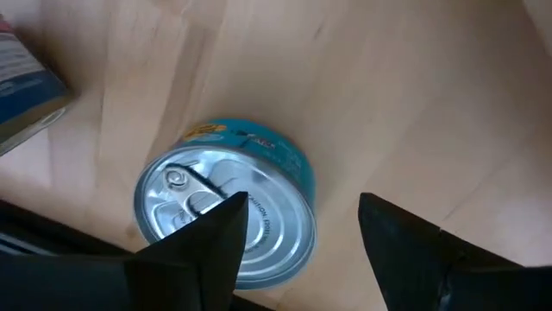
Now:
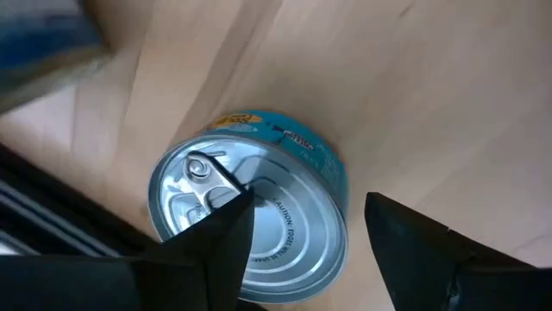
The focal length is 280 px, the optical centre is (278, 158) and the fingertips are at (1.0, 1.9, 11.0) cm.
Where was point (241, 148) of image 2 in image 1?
[211, 155]
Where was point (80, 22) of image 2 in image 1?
[45, 76]
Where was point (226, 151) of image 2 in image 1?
[199, 159]
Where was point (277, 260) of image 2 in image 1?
[258, 249]
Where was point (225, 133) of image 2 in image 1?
[196, 144]
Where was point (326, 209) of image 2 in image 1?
[295, 200]
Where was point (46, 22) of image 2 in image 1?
[14, 85]
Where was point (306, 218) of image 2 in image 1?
[279, 209]
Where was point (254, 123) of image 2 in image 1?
[220, 132]
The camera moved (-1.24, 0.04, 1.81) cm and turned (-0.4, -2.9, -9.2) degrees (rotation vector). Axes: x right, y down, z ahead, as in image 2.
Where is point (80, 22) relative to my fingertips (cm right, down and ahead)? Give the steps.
Same point in image 1: (45, 76)
Lens distortion: small
Without the rotation = (45, 76) rotated by (0.4, 2.9, 9.2) degrees = (83, 43)
Disparity in y = 43 − 22 = 21 px
Pixels from centre = 43 − 158 = -115 px
Depth = (focal length × move down − pixels from centre × move ahead) / disparity = (280 × 0.04 − (-115) × 1.81) / 21 = (11.2 − (-208.15)) / 21 = 219.35 / 21 = 10.4 cm
Right of the camera ≈ -7.5 cm
Down from the camera ≈ -5.1 cm
Offset = (right, down, depth) − fingertips = (-7.5, -5.1, 10.4) − (1.0, 1.9, 11.0) = (-8.5, -7.0, -0.6) cm
Between the fingers? no
